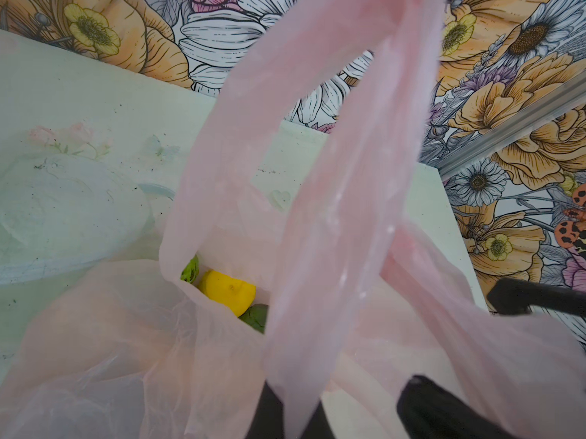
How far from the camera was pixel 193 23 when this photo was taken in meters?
0.348

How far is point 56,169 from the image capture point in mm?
300

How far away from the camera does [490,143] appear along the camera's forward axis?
65.2 cm

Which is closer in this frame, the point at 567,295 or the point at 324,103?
the point at 567,295

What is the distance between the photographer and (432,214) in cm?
64.1

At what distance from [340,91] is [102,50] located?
1.262 feet

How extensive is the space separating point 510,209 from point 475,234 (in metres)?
0.099

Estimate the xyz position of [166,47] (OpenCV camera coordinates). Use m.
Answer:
(-0.188, -0.239, 0.373)

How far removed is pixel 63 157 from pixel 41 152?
21 mm

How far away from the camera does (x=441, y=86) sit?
0.502m

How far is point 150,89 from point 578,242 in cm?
85.5

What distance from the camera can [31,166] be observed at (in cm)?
28.9

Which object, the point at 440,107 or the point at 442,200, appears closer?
the point at 440,107

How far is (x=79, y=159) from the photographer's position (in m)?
0.315

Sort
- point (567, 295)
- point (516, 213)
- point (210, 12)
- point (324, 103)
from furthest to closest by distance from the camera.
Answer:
point (516, 213) → point (324, 103) → point (210, 12) → point (567, 295)

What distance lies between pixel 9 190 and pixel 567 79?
0.945 metres

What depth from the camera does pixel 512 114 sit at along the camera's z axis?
0.610m

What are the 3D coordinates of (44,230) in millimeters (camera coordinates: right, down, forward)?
(-268, 11, 274)

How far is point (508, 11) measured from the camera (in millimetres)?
388

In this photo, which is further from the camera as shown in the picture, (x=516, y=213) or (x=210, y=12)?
(x=516, y=213)

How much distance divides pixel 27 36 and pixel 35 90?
0.090 metres

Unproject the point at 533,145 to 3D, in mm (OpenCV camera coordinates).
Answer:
(567, -163, 601)

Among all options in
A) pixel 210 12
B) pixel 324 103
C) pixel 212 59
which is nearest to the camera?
pixel 210 12
